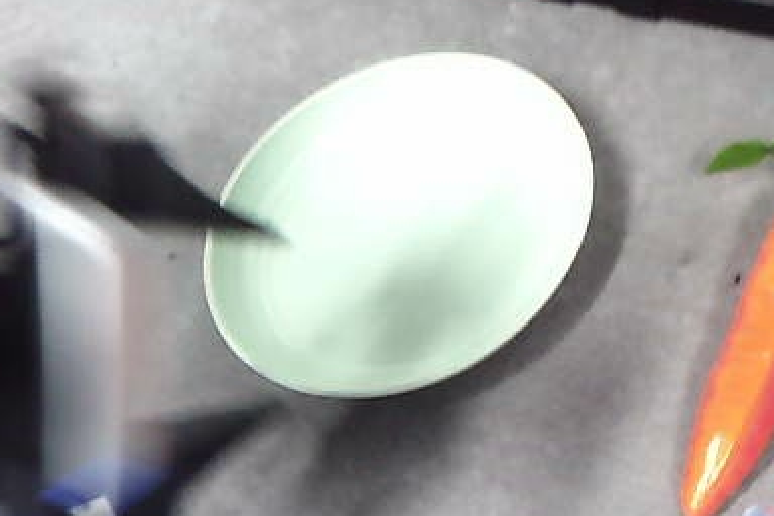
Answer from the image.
Prompt: the plate seen at 426,188, width
(Unit: cm) Format: JSON
Response: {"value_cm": 20.0}

